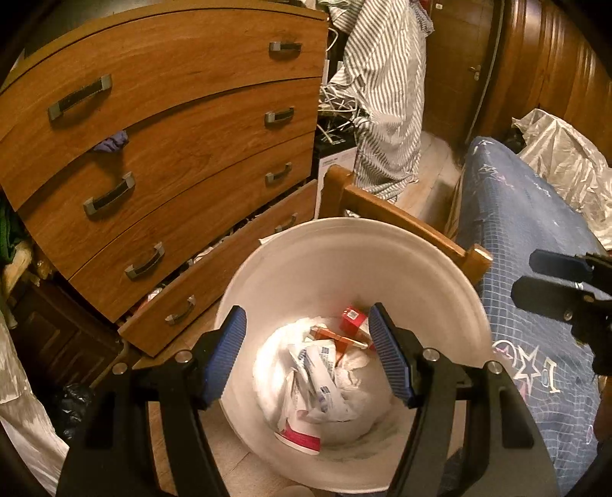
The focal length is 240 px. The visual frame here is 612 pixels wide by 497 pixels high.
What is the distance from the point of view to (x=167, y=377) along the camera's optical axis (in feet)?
0.193

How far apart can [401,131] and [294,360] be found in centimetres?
113.0

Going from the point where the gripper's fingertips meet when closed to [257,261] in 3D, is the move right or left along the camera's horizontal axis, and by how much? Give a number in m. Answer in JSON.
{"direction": "left", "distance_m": 0.042}

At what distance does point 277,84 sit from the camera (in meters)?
0.417

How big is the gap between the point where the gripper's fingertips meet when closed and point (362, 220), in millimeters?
129

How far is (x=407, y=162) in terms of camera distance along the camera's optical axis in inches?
45.62

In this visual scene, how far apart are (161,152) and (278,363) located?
0.373 m

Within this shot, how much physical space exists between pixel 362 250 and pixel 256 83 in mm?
399

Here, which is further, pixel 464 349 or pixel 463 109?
pixel 463 109

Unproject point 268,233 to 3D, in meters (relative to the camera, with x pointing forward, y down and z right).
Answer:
(0.711, -0.062, -0.123)

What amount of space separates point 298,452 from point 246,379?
0.096m

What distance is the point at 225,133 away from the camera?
0.401m

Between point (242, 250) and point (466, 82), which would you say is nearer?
point (242, 250)

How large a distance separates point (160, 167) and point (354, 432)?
1.650ft

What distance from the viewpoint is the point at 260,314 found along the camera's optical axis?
0.787 ft

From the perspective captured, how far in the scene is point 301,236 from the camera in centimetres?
22.0

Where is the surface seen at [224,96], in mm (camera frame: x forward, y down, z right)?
(341, -290, -155)

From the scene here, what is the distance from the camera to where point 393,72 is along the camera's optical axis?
0.791 meters

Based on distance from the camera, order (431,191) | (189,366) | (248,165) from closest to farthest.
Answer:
(189,366)
(248,165)
(431,191)

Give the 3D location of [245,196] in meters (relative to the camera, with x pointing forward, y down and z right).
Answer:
(0.564, -0.143, -0.158)

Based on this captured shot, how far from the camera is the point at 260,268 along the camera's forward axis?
0.656ft

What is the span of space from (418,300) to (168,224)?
44.8cm

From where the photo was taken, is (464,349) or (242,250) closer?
(464,349)

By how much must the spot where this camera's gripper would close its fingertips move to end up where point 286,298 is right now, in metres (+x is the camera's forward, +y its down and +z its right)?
(0.138, 0.017, -0.025)

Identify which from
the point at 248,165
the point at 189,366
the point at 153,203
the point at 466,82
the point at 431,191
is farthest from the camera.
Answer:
the point at 466,82

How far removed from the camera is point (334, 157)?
764mm

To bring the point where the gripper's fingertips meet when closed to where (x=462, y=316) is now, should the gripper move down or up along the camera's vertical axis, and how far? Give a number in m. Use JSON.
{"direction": "down", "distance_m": 0.025}
